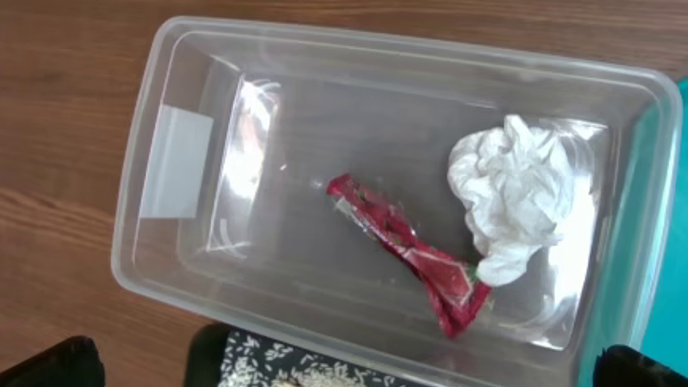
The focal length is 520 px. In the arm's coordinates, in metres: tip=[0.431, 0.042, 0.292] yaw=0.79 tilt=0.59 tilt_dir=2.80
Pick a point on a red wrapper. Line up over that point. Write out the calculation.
Red wrapper: pixel (446, 275)
Where the gripper would land: (456, 261)
Gap right in the image ~ -0.007 m
Gap up in the image ~ -0.010 m
Image right, in the arm's axes = (cos(yaw), sin(yaw)) = (cos(0.79), sin(0.79)) = (0.704, 0.710)
Image up, in the arm's axes = (-sin(yaw), cos(yaw)) = (-0.710, 0.704)
Move = gap right * image right + gap up * image up = -0.007 * (0.704, 0.710) + (-0.010) * (-0.710, 0.704) = (0.002, -0.012) m
New position = tip + move = (0.431, 0.042) + (0.002, -0.012) = (0.433, 0.030) m
Length of the move = sqrt(0.002**2 + (-0.012)**2) = 0.012 m
Lined up already (within 0.02 m)? 0.012 < 0.02, so yes
